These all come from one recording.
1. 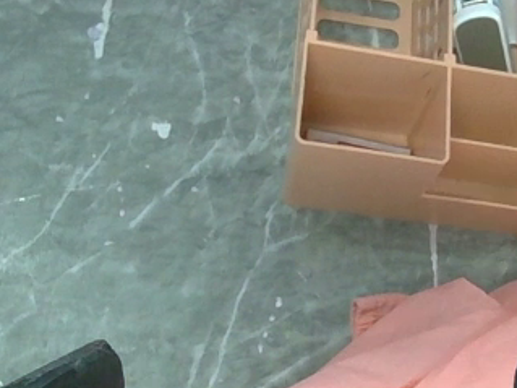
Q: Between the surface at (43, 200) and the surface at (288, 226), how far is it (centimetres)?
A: roughly 15.0 cm
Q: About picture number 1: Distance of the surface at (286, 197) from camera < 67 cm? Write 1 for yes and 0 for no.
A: 1
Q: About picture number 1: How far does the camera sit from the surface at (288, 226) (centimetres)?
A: roughly 44.8 cm
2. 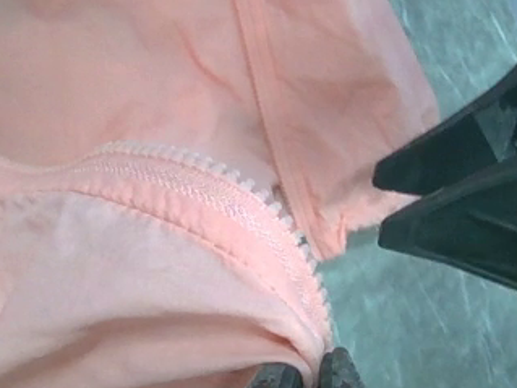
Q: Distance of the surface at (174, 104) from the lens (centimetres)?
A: roughly 41.2 cm
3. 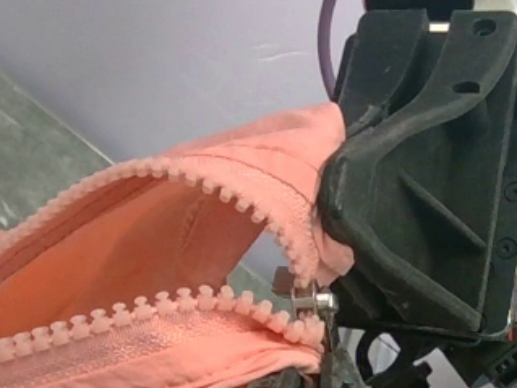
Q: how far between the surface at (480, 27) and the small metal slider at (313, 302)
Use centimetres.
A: roughly 12.3 cm
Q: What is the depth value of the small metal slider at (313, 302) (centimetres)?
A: roughly 13.6 cm
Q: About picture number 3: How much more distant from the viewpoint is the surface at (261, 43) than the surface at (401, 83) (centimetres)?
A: roughly 57.8 cm
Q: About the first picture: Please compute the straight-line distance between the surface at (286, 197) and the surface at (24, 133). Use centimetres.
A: roughly 16.7 cm
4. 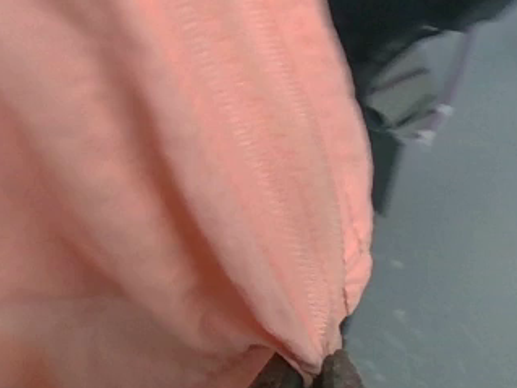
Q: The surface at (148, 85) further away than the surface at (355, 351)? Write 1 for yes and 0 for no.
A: 0
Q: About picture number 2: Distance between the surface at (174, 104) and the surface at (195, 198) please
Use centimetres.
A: roughly 27.6 cm
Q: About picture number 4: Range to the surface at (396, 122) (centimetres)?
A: roughly 47.9 cm
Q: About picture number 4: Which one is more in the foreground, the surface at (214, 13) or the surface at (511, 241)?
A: the surface at (214, 13)
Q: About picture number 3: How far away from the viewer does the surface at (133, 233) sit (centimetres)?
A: roughly 15.4 cm
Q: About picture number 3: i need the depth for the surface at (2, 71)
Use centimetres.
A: roughly 86.6 cm
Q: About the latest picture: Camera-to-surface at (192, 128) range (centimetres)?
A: roughly 14.5 cm
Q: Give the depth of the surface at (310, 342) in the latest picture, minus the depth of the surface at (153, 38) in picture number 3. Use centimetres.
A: -67.5 cm
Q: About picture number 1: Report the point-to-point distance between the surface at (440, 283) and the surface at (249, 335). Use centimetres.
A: roughly 12.7 cm
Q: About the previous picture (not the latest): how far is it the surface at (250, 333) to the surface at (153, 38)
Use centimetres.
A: roughly 71.7 cm
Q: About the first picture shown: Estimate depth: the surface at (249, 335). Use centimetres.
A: roughly 41.9 cm
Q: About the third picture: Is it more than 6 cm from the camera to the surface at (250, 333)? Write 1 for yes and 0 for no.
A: 1
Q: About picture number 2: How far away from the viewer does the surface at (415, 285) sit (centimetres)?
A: roughly 51.1 cm
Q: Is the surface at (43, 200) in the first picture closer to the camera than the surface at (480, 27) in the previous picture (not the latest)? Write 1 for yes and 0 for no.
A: 0
